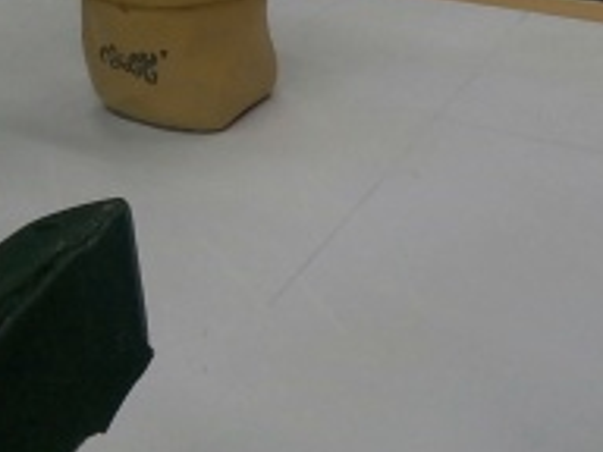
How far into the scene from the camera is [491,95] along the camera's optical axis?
1.051 feet

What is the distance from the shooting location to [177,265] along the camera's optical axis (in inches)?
9.51

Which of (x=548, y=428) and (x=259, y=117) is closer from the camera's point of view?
(x=548, y=428)

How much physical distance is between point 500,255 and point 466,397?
0.062 meters

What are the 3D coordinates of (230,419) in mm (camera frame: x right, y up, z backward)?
(-18, -51, -187)

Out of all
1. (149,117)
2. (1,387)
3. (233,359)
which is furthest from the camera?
(149,117)

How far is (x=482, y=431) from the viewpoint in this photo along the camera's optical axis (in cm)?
17.3

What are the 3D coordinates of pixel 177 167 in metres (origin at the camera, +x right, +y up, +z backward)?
(-0.049, 0.024, -0.293)

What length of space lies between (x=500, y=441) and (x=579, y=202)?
0.112m

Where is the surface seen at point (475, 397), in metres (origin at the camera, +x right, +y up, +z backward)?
(0.048, -0.047, -0.182)

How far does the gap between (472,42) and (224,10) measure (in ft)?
0.508

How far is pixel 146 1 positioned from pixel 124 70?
0.037 m

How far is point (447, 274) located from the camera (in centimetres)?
22.2

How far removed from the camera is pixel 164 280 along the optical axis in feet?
0.772

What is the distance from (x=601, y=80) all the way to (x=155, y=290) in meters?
0.236

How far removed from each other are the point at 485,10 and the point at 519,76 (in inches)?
3.79

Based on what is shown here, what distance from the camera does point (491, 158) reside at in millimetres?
274

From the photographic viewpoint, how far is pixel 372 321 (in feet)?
0.685

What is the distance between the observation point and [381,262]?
0.756 ft

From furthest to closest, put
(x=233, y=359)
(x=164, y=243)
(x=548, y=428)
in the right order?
1. (x=164, y=243)
2. (x=233, y=359)
3. (x=548, y=428)

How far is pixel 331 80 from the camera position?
347 millimetres

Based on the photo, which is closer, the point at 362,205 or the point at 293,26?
the point at 362,205

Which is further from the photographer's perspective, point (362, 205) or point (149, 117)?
point (149, 117)
